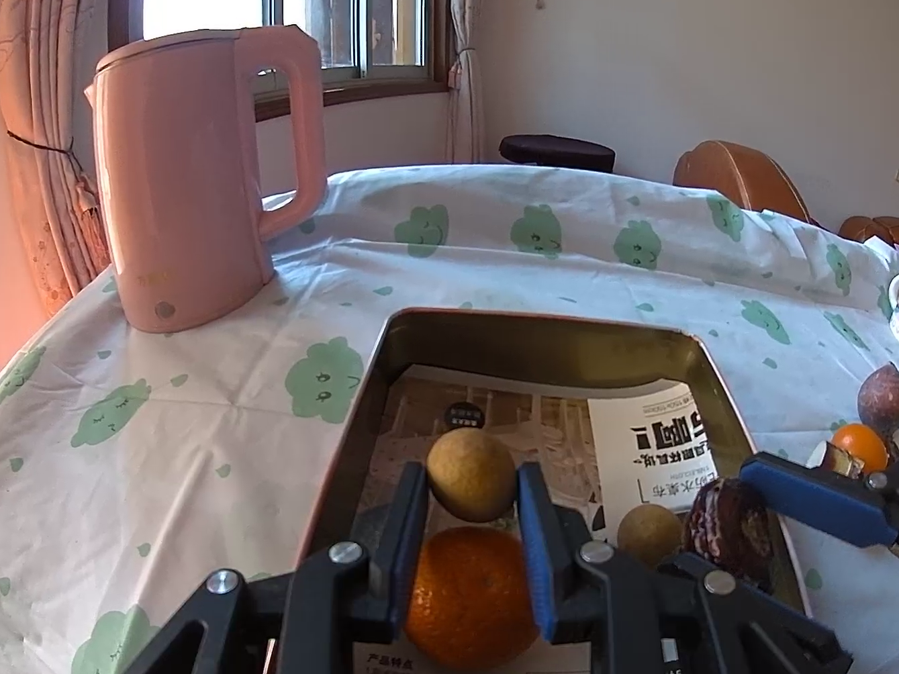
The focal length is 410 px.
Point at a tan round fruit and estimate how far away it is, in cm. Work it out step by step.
Location: (473, 473)
Edge pixels: (470, 427), (470, 521)
Apparent span = 521 − 427 = 94 px
True span ≈ 2.7 cm
Distance from the camera = focal length × true span / apparent span = 410 × 2.7 / 94 = 11.8 cm
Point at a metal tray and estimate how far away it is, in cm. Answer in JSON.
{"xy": [362, 396], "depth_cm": 14.3}
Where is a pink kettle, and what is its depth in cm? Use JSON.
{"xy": [195, 181], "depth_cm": 20.7}
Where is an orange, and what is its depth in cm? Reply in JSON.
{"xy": [470, 597], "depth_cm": 9.7}
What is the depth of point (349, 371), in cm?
21.8
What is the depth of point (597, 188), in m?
0.34
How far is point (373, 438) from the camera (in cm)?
17.2
